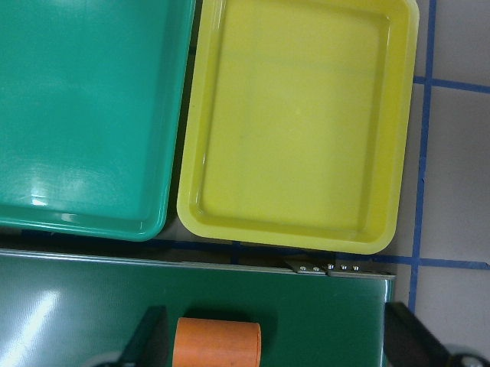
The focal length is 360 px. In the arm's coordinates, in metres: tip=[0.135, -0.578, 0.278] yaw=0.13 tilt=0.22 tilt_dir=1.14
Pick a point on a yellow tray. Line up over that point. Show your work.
Yellow tray: pixel (296, 135)
Going straight down, the gripper lands at: (230, 248)
Gap right in the image ≈ 0.084 m
Gap up in the image ≈ 0.138 m
Image right, in the arm's axes = (cos(yaw), sin(yaw)) = (cos(0.13), sin(0.13)) = (0.992, 0.130)
Image up, in the arm's axes = (-sin(yaw), cos(yaw)) = (-0.130, 0.992)
Move = gap right × image right + gap up × image up = 0.084 × (0.992, 0.130) + 0.138 × (-0.130, 0.992) = (0.065, 0.148) m
Target = tip + move = (0.135, -0.578) + (0.065, 0.148) = (0.200, -0.430) m
Length of the move = √(0.065² + 0.148²) = 0.162 m
Lined up already (within 0.02 m)? 0.162 ≥ 0.02, so no
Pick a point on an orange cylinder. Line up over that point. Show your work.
Orange cylinder: pixel (207, 343)
Going straight down, the gripper lands at: (230, 248)
Gap right in the image ≈ -0.030 m
Gap up in the image ≈ -0.083 m
Image right, in the arm's axes = (cos(yaw), sin(yaw)) = (cos(0.13), sin(0.13)) = (0.992, 0.130)
Image up, in the arm's axes = (-sin(yaw), cos(yaw)) = (-0.130, 0.992)
Move = gap right × image right + gap up × image up = -0.030 × (0.992, 0.130) + (-0.083) × (-0.130, 0.992) = (-0.019, -0.086) m
Target = tip + move = (0.135, -0.578) + (-0.019, -0.086) = (0.116, -0.664) m
Length of the move = √((-0.019)² + (-0.086)²) = 0.088 m
Lined up already (within 0.02 m)? 0.088 ≥ 0.02, so no
